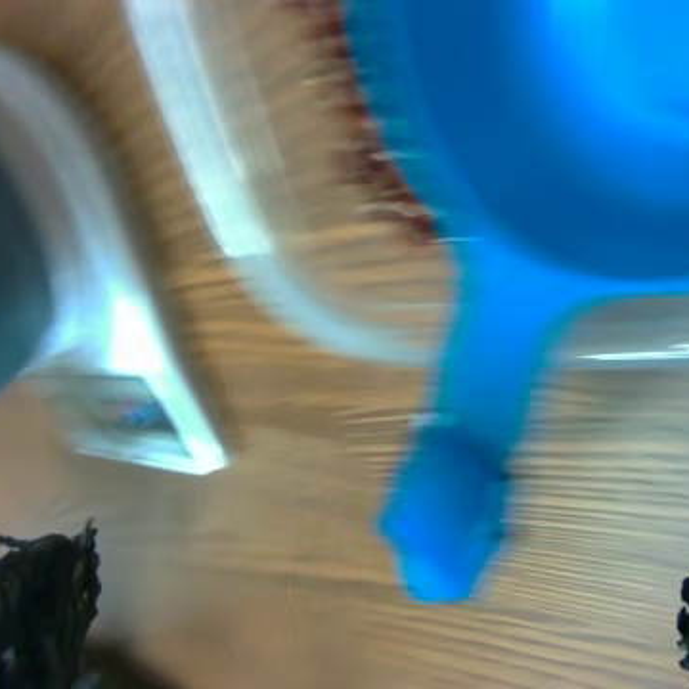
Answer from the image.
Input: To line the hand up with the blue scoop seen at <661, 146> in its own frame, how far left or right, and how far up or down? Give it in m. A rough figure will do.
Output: Go 0.05 meters right and 0.06 meters up.
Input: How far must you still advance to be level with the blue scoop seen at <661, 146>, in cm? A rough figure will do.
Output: 6 centimeters from the fingertips.
